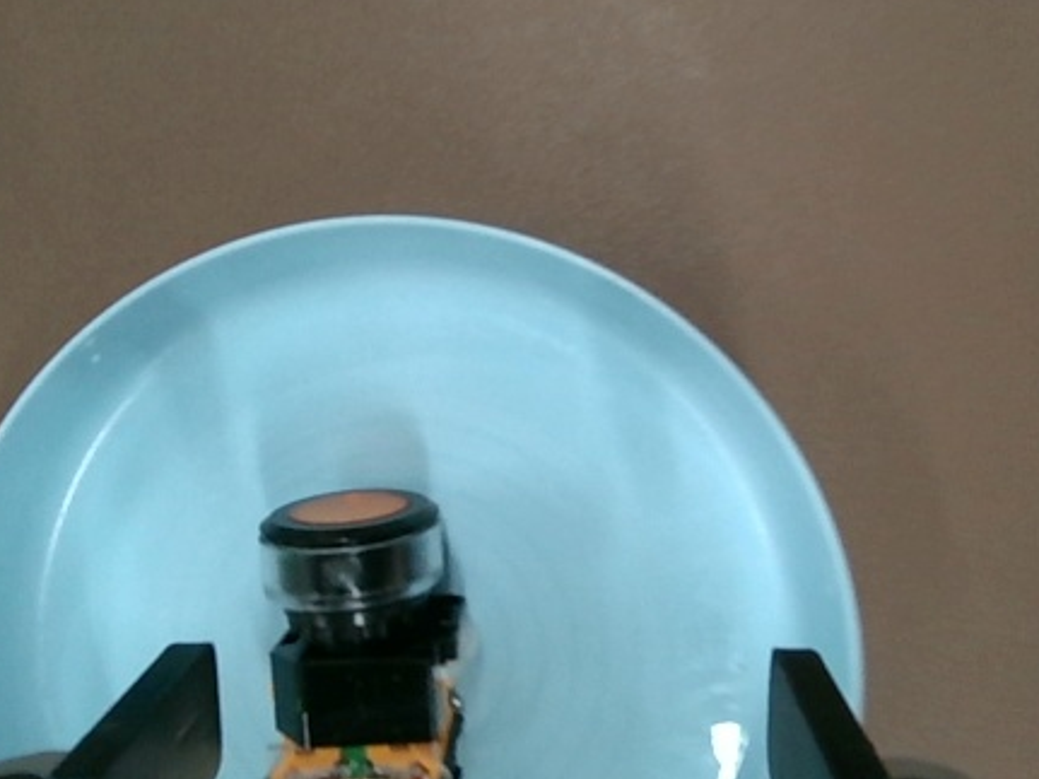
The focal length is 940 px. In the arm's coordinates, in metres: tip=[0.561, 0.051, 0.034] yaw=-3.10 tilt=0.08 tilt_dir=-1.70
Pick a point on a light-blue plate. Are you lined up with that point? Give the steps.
Light-blue plate: pixel (644, 539)
Going straight down, the gripper lands at: (502, 631)
Gap right in the picture ≈ 0.031 m
Gap up in the picture ≈ 0.020 m
Picture right, in the arm's axes = (cos(yaw), sin(yaw)) = (cos(-3.10), sin(-3.10)) = (-0.999, -0.042)
Picture up, in the arm's axes = (-sin(yaw), cos(yaw)) = (0.042, -0.999)
Move = gap right × picture right + gap up × picture up = 0.031 × (-0.999, -0.042) + 0.020 × (0.042, -0.999) = (-0.030, -0.021) m
Target = tip + move = (0.561, 0.051) + (-0.030, -0.021) = (0.531, 0.030) m
Distance to move = √((-0.030)² + (-0.021)²) = 0.037 m
Lined up (within 0.02 m)? 0.037 ≥ 0.02, so no
